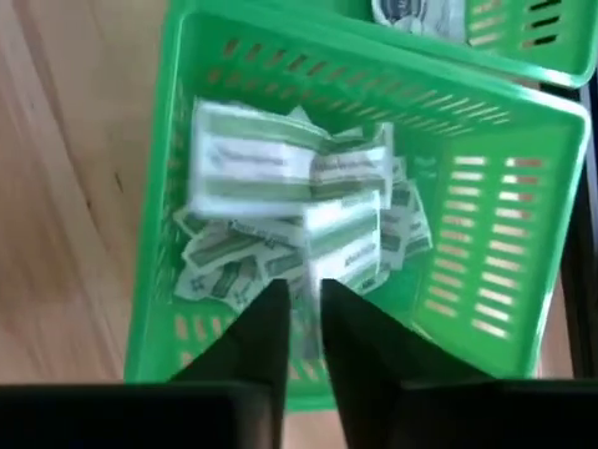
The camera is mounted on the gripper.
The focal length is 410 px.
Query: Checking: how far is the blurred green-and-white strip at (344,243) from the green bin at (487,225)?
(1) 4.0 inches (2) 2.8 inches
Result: 2
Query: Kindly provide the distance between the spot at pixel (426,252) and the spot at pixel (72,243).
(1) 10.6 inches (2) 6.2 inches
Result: 2
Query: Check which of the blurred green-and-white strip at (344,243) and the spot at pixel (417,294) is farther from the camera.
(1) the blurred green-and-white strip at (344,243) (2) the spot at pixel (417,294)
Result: 2
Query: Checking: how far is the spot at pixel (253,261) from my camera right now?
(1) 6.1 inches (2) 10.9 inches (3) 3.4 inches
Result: 1
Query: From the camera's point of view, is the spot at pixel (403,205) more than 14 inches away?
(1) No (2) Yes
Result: 1
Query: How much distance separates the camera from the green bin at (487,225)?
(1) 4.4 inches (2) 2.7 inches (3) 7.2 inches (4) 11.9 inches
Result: 3
